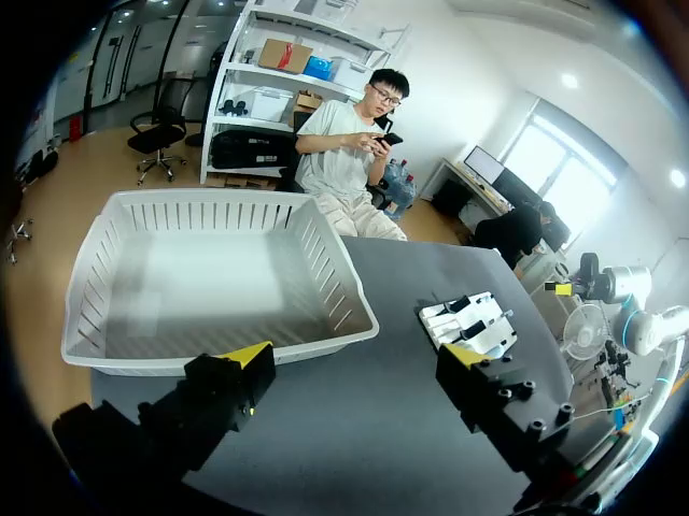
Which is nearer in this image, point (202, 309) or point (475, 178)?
point (202, 309)

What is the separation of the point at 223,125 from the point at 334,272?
1.884 meters

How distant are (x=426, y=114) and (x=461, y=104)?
554 millimetres

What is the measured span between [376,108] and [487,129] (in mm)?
2633

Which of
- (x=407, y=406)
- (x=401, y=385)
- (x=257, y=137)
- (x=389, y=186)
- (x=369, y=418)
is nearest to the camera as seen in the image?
(x=369, y=418)

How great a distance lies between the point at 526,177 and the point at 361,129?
270.3cm

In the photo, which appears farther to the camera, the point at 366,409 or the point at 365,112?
the point at 365,112

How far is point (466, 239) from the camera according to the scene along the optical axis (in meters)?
2.795

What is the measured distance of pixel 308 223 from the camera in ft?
1.151

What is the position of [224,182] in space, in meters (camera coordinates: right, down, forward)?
(-1.071, -0.667, 1.561)

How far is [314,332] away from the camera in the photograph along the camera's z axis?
278 millimetres

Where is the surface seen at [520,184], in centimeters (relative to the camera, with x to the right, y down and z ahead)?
(199.2, -94.7, 206.4)

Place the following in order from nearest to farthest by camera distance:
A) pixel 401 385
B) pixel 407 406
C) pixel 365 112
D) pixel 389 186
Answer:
pixel 407 406 → pixel 401 385 → pixel 365 112 → pixel 389 186

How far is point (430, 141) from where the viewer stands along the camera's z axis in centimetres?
238.0

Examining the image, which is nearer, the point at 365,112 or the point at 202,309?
the point at 202,309

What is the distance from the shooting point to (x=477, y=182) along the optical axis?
2.396 meters

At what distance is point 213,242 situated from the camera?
294 mm

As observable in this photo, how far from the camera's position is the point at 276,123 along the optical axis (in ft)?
4.394

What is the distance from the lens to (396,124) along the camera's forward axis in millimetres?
2087

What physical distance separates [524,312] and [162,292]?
907mm

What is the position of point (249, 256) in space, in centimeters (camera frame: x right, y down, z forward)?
(-15.6, -1.0, 31.1)

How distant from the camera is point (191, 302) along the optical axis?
8.76 inches

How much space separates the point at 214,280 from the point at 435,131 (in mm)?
2842
